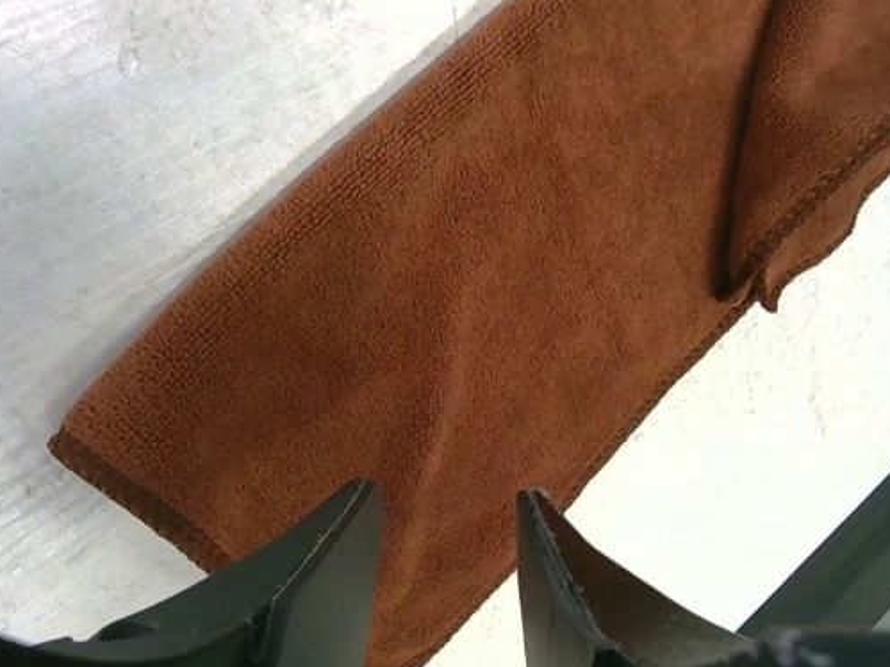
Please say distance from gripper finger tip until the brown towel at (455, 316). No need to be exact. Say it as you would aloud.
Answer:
Sixty-three millimetres.
